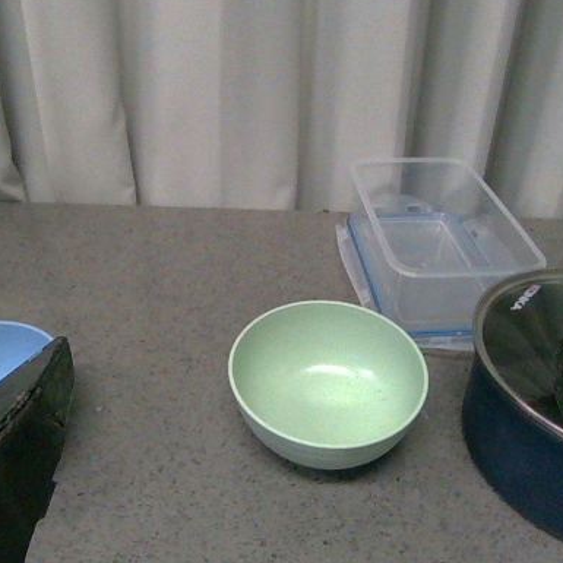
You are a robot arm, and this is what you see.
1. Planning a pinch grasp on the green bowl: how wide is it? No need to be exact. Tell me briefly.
The estimated width of the green bowl is 128 millimeters.
